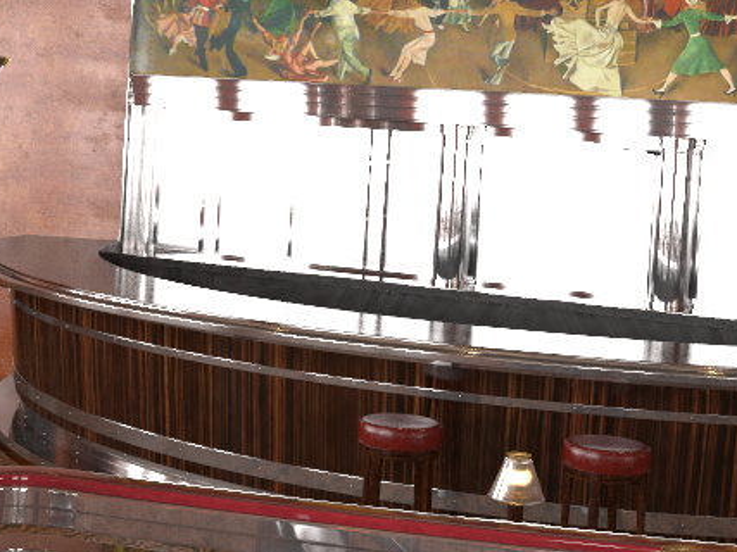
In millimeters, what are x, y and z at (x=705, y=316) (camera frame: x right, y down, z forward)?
(1945, 229, 8944)

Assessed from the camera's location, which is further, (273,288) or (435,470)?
(273,288)

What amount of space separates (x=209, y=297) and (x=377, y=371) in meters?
1.22

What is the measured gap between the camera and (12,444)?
8.48 m

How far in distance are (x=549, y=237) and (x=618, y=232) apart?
45cm

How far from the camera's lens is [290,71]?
10184mm

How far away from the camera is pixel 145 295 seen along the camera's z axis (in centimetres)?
758

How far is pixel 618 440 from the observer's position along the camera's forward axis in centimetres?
622

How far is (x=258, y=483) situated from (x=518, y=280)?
10.4 feet

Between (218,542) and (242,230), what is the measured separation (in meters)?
7.96

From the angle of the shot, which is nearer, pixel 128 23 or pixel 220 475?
pixel 220 475

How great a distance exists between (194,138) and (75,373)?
3.06 metres

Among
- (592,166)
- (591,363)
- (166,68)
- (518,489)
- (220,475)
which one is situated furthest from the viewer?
(166,68)

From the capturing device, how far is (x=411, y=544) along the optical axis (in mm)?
2667

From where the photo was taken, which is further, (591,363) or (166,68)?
(166,68)

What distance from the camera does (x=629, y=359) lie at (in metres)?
6.45

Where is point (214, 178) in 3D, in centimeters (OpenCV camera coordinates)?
(-108, -69, 1070)

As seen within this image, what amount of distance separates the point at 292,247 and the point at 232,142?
2.83ft

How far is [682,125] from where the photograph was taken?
360 inches

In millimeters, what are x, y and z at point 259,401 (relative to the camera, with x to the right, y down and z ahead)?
(-505, 577, 7147)

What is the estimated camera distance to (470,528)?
2663 mm

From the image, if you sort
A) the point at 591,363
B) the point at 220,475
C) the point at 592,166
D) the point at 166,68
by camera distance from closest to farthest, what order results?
the point at 591,363, the point at 220,475, the point at 592,166, the point at 166,68

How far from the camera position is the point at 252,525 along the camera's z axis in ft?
8.93
